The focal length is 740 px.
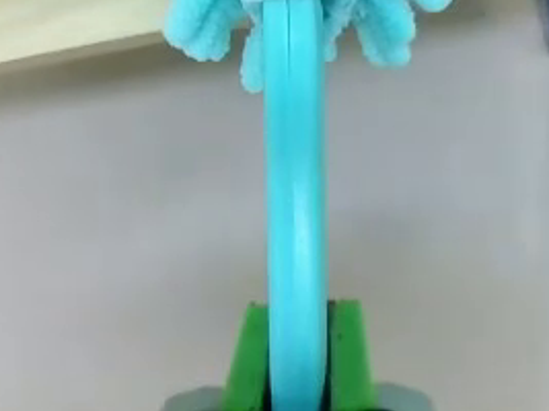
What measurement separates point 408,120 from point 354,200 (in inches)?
1.78

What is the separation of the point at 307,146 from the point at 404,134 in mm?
228

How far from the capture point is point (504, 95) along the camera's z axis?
33.7 centimetres

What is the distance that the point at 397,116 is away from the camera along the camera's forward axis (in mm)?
342

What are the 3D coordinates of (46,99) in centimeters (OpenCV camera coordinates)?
(-11.5, -5.2, 35.7)

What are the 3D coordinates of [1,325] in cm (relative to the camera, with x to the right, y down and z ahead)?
(-14.1, 6.5, 36.6)

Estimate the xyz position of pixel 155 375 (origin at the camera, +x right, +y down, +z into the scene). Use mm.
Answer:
(-59, 85, 360)

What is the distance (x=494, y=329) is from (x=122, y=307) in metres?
0.181

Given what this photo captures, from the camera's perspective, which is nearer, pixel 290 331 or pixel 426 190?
pixel 290 331

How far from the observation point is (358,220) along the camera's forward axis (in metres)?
0.347

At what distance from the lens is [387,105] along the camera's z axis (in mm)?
343

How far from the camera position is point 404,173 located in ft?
1.128

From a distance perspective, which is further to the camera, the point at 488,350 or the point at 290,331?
the point at 488,350

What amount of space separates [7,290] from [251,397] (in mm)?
279

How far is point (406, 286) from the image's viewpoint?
34.7 centimetres

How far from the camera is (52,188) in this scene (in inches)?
14.15

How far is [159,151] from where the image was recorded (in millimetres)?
354

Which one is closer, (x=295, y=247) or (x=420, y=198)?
(x=295, y=247)

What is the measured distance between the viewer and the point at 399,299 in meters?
0.347

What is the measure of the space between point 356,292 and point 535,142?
0.364ft

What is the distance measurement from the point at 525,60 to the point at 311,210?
0.822 feet
